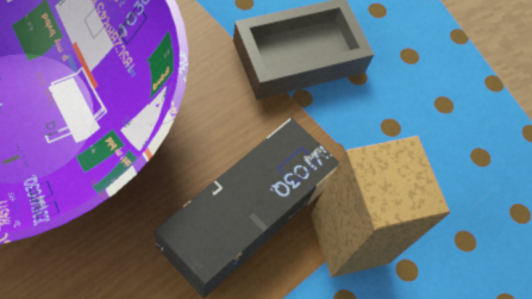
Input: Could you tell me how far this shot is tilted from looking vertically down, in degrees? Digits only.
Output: 29
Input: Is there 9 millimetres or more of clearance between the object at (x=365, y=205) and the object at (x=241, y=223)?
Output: no
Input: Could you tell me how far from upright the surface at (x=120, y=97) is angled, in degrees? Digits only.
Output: 48
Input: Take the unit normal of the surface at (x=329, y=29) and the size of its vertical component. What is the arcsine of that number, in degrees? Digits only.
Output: 89
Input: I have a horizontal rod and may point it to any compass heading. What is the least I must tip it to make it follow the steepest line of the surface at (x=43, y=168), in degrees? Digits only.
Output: 1
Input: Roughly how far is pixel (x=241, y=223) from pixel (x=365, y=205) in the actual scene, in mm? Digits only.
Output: 82
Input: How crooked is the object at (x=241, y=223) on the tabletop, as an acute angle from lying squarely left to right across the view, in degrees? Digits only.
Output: 45
